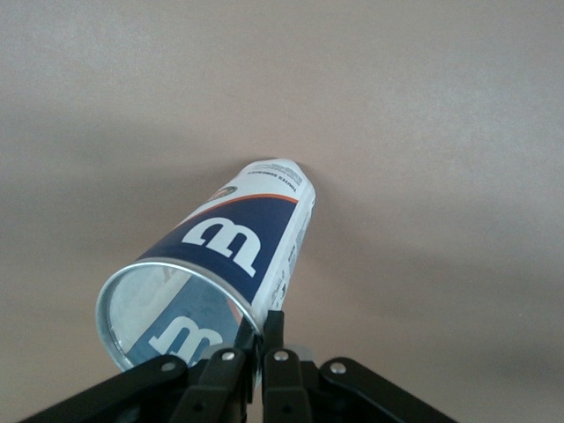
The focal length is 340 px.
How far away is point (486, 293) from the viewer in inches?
14.15

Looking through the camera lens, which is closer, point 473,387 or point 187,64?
point 187,64

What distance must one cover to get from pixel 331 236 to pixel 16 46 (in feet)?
1.111

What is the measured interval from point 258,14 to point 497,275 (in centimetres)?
34.7

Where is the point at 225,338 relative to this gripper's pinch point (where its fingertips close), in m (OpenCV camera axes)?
(-0.022, 0.004, 0.019)

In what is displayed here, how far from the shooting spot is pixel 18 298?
36.6cm

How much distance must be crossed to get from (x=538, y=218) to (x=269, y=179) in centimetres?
28.5

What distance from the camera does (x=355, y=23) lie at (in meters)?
0.297

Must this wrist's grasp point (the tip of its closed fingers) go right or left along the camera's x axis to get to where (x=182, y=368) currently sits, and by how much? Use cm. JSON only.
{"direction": "left", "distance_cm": 2.4}

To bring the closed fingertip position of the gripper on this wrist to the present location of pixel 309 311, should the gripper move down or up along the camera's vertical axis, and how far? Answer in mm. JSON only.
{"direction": "down", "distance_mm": 41}

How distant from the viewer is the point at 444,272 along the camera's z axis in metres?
0.354

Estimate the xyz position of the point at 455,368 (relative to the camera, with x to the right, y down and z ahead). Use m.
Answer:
(0.192, 0.173, 0.383)

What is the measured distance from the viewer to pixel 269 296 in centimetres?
15.2

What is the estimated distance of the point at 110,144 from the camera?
1.066ft

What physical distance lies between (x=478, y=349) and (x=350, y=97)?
0.307 meters

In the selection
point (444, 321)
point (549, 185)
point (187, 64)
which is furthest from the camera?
point (444, 321)

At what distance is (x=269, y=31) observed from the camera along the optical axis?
0.982 ft

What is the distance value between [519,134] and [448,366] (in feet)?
0.843

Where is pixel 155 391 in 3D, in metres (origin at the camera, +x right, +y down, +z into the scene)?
(-0.039, 0.053, 0.103)

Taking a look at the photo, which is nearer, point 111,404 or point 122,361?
point 111,404

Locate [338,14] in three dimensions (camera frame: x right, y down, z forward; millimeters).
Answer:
(47, -175, 295)

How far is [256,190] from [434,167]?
7.99 inches

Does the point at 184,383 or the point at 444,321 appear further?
the point at 444,321

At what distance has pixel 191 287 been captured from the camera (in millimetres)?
192

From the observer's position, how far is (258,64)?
12.05 inches

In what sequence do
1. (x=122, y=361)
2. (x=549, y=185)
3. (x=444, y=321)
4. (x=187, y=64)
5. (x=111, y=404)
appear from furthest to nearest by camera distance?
(x=444, y=321)
(x=549, y=185)
(x=187, y=64)
(x=122, y=361)
(x=111, y=404)

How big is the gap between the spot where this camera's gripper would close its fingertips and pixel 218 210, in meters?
0.071
